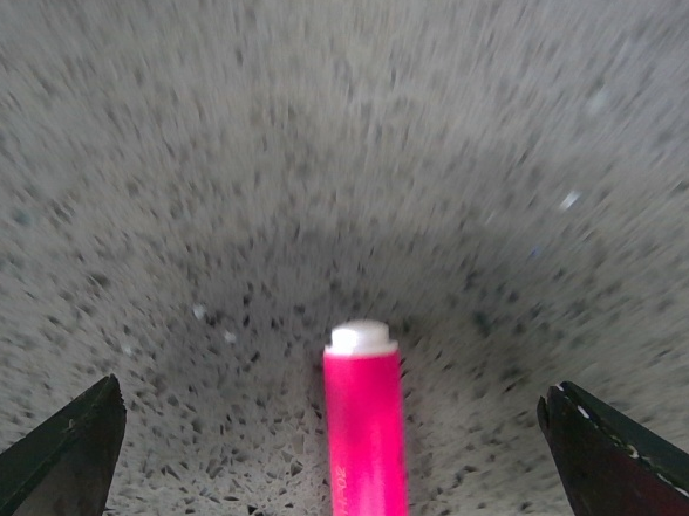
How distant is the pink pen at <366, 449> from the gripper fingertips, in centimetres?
2.0
